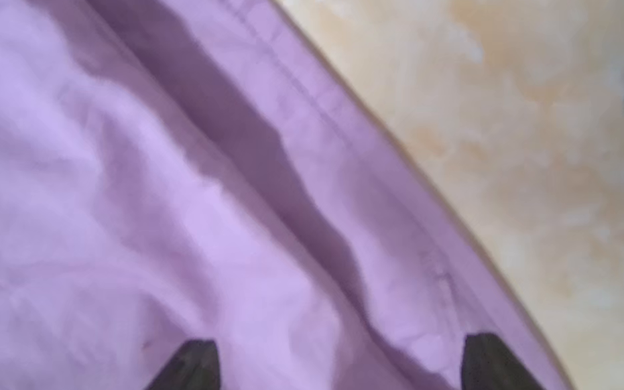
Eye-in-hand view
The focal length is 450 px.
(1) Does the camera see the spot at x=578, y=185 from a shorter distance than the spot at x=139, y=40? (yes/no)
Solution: no
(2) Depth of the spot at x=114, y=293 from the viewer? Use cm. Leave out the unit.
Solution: 15.7
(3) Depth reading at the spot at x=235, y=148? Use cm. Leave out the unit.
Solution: 15.3
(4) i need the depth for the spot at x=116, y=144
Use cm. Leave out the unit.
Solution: 13.9
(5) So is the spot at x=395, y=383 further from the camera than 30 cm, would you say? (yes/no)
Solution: no
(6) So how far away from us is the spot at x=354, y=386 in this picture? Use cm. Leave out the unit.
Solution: 17.2
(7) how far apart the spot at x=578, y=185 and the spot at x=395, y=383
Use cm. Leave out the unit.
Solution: 9.9
